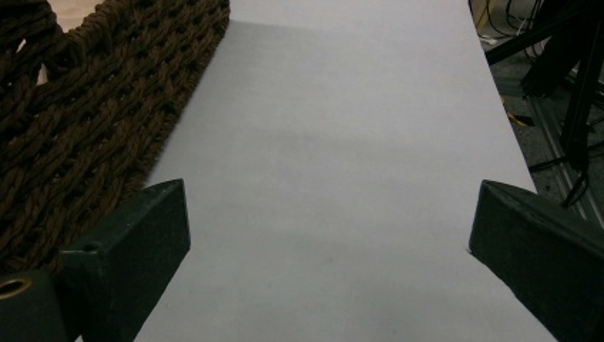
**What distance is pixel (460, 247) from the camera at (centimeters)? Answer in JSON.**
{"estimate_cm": 16.7}

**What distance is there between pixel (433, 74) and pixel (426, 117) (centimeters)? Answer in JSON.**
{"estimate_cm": 5.3}

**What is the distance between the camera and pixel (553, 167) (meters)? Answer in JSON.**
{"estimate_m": 1.116}

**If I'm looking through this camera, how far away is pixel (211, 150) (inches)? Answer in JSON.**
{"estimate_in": 8.0}

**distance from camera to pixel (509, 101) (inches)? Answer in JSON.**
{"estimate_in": 50.3}

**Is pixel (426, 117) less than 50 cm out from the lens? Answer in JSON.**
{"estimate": true}

